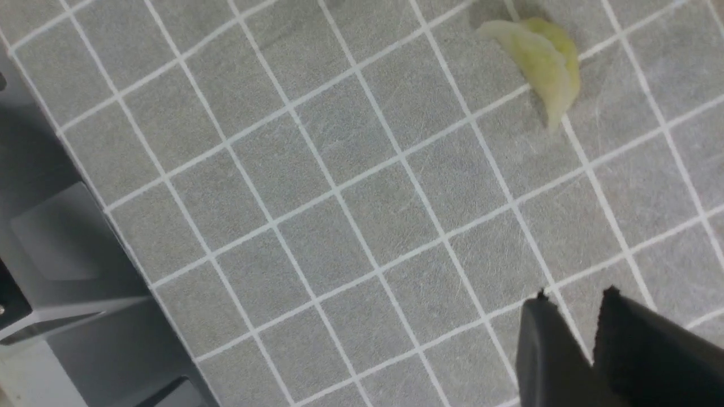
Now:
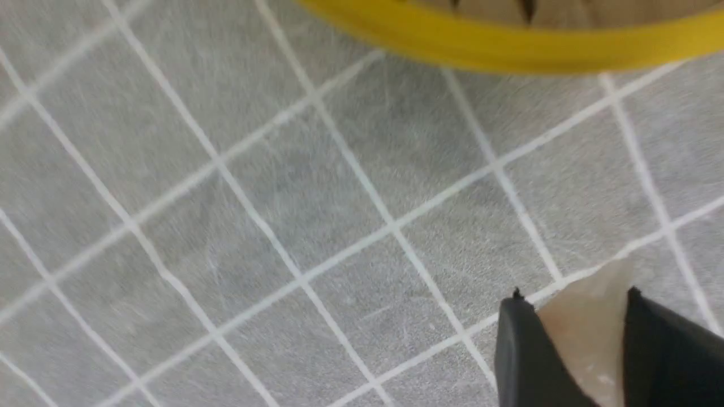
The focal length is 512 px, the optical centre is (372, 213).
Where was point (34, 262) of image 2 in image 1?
[463, 105]
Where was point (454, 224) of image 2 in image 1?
out of view
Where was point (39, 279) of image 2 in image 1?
[463, 119]
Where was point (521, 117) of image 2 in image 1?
out of view
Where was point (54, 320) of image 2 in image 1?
[463, 153]
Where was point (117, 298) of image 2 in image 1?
[518, 137]
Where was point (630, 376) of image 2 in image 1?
on the gripper
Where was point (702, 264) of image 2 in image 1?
out of view
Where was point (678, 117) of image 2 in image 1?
out of view
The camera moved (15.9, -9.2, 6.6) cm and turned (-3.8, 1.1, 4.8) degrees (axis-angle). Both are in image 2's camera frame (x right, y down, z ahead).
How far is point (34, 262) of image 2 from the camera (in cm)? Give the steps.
Match in image 1: (463, 105)
Lens distortion: small
Corrected for the turn = (463, 105) rotated by (3.8, -1.1, -4.8) degrees = (443, 62)
Disparity in x = 443 - 34 = 409 px
Pixels from centre = 443 - 372 = 71 px
Depth = (focal length * move right - pixels from centre * move ahead) / disparity = (512 * 15.9 - 71 * 6.6) / 409 = (8140.8 - 468.6) / 409 = 7672.2 / 409 = 18.8 cm
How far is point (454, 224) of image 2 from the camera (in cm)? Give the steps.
Match in image 1: out of view, so can't triangulate
Depth ~ 17.7 cm
